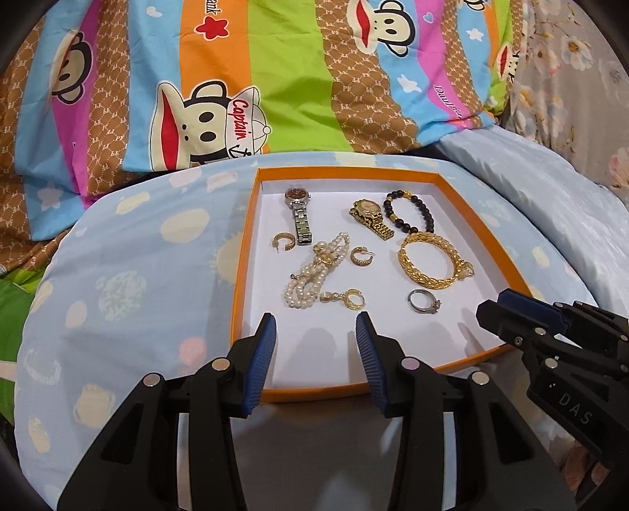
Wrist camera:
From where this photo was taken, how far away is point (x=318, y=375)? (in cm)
About 12.1 centimeters

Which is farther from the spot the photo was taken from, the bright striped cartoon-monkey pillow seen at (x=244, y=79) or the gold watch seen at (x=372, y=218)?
The bright striped cartoon-monkey pillow

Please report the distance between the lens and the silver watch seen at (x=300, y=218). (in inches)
About 8.3 inches

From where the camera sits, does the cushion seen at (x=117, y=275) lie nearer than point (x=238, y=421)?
No

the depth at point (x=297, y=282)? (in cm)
About 16.5 centimeters

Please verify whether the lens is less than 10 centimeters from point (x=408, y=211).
No

